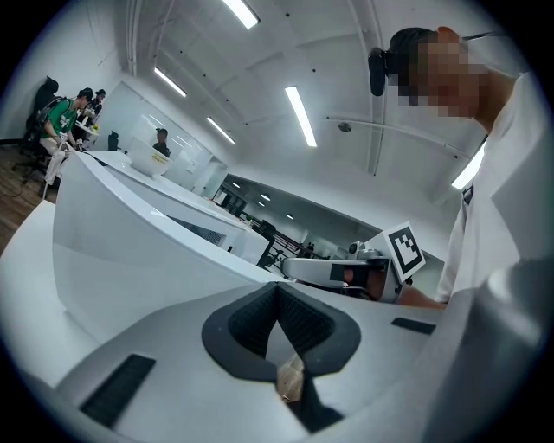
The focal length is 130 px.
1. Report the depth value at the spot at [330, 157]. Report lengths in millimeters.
3332 mm.
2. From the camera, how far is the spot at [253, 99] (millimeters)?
Roughly 2823 mm.
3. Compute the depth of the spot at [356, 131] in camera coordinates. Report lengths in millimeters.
It's roughly 2148 mm from the lens.
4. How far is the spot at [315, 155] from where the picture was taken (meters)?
The spot at [315, 155] sits about 3.548 m away.
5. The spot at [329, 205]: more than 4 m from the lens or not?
no
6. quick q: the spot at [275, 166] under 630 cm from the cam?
yes
